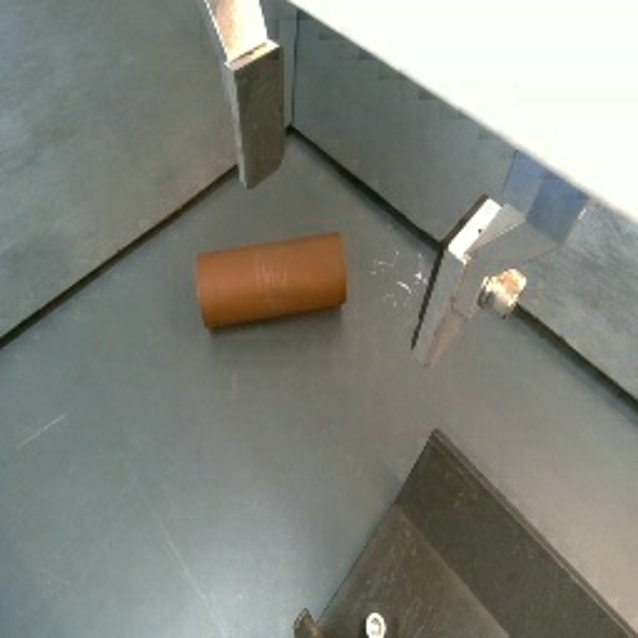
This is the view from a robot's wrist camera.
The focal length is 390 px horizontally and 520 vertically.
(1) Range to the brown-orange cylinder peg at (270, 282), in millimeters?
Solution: The camera is 261 millimeters from the brown-orange cylinder peg at (270, 282).
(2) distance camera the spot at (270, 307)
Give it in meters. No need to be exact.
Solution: Looks like 0.27 meters.
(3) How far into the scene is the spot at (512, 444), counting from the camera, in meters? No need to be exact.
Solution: Maybe 0.24 meters.
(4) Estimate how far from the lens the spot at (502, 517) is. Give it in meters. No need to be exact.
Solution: About 0.19 meters.
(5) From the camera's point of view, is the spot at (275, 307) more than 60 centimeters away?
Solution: no
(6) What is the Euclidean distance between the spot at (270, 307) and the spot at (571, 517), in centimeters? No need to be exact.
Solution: approx 21 centimeters
